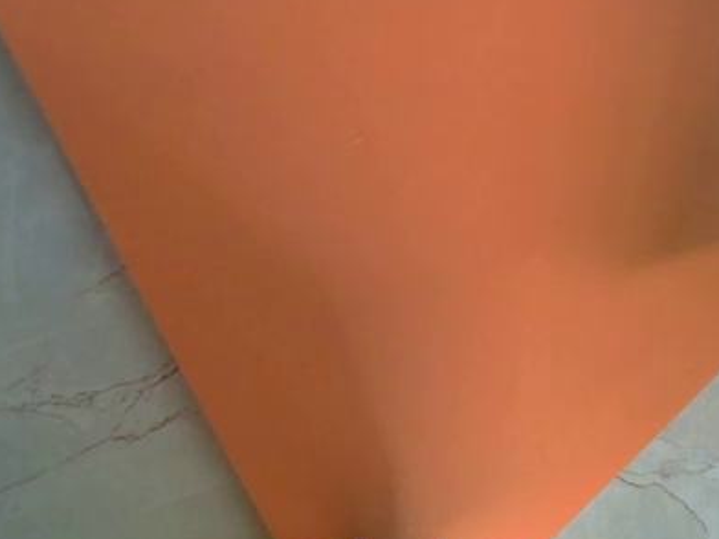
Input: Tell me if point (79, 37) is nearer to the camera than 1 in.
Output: no
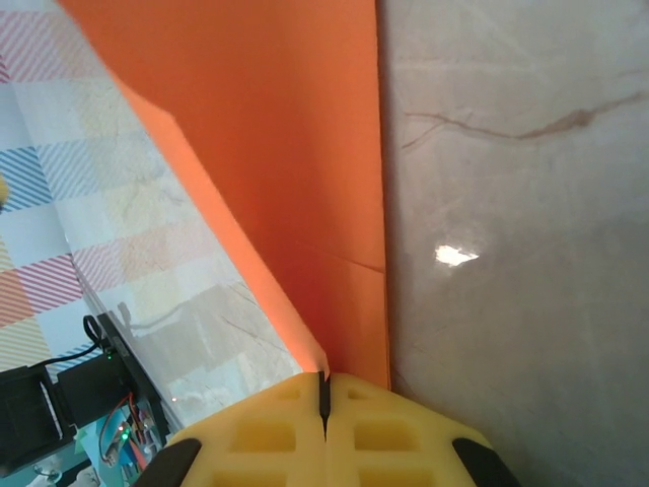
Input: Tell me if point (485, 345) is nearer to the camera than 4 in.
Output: yes
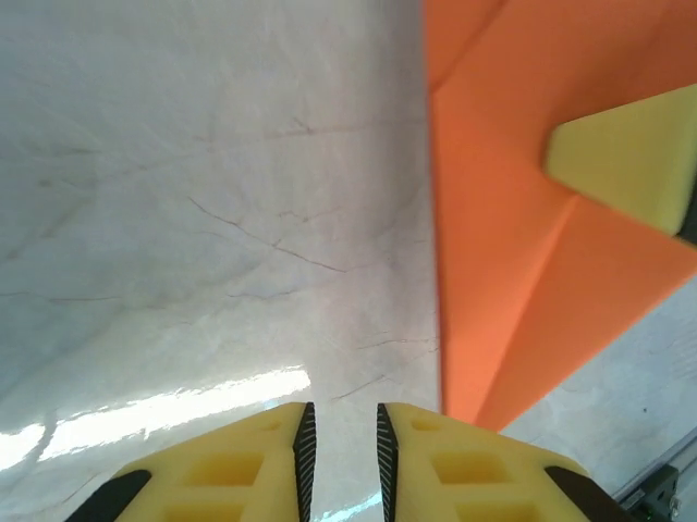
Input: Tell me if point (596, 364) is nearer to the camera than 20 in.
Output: yes
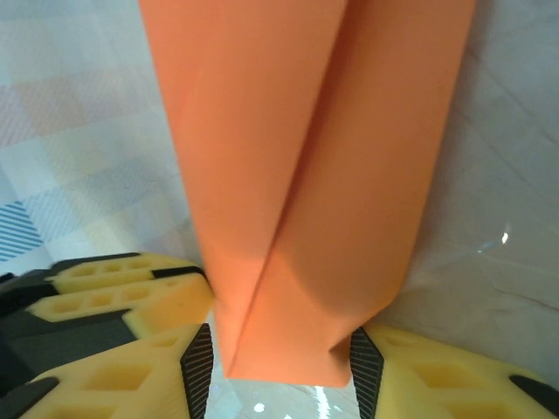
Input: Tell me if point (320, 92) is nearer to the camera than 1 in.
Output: no
